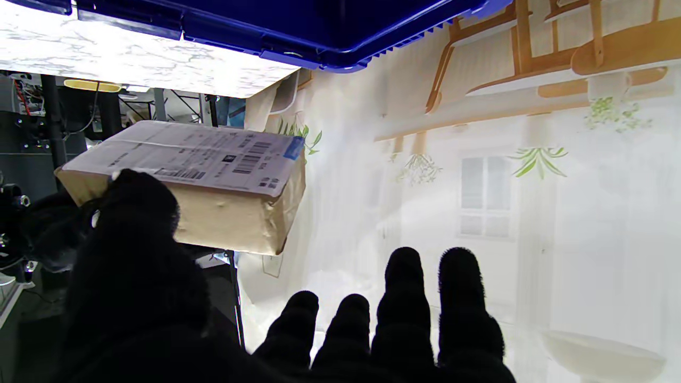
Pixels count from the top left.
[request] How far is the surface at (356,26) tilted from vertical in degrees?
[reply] 4
